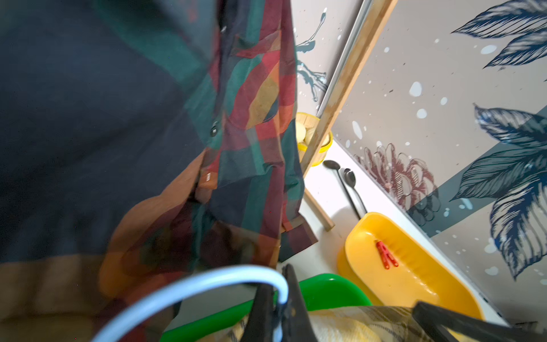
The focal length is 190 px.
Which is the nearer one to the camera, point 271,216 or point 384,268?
point 271,216

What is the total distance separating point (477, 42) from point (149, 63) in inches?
23.51

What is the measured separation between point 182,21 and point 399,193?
0.692 m

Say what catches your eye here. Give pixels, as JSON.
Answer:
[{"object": "white hanger", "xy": [237, 272]}]

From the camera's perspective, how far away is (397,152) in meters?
0.581

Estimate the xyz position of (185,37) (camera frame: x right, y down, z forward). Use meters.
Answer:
(-0.054, -0.075, 0.118)

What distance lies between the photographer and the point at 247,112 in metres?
0.297

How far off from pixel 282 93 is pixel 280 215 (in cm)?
20.2

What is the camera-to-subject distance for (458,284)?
368 millimetres

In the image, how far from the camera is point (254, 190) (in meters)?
0.349

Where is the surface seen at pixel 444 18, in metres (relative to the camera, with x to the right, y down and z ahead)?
(0.383, -0.307, 0.424)

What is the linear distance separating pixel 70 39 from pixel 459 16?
0.630 m

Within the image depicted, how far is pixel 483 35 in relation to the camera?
0.382 metres

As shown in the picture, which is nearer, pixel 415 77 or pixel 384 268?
pixel 384 268

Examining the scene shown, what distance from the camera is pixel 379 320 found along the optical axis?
139 mm

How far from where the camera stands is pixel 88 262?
0.391ft

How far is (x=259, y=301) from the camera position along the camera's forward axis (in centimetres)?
7.2

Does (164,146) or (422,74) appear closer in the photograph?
(164,146)
